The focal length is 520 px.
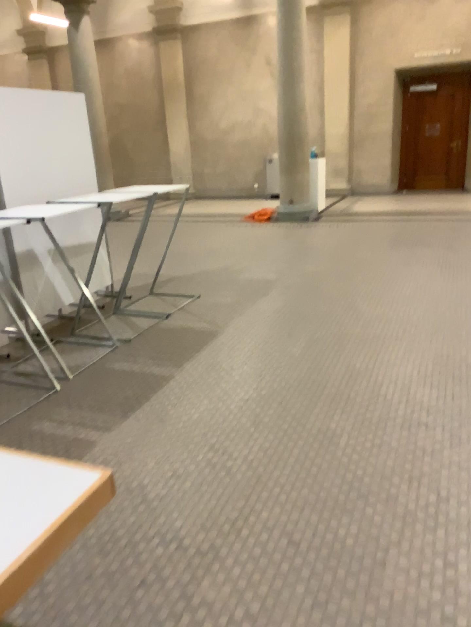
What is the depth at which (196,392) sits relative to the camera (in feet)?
10.5

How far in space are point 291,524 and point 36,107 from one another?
12.3ft

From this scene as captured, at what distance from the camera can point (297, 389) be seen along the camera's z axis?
3.18m

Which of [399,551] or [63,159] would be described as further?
[63,159]

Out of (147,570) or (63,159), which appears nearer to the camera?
(147,570)

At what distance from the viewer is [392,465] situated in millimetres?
2406

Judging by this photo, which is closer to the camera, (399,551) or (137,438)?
(399,551)

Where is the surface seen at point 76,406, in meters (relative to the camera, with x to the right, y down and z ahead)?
(-0.95, 0.60, 3.09)

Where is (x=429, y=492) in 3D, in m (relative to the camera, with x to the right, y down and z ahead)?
(0.82, 0.79, 2.19)

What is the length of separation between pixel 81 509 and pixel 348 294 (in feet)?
12.9

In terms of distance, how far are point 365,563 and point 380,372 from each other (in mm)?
1632

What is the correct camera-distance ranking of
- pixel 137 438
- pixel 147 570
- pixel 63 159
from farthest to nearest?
pixel 63 159, pixel 137 438, pixel 147 570

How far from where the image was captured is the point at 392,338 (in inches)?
150

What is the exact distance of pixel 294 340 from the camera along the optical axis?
12.9 ft

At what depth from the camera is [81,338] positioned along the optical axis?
4.18m

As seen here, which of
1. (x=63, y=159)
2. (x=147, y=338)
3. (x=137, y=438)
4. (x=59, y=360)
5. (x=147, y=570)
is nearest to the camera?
(x=147, y=570)

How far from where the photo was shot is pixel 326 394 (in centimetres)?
310

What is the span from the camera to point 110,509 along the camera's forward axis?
2.21 meters

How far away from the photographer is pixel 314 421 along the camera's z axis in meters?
2.82

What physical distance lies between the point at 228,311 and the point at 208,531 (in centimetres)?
271

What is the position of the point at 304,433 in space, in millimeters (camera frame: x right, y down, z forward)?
(365, 664, 2701)

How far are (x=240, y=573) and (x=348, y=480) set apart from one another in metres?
0.70

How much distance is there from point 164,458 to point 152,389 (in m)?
0.79
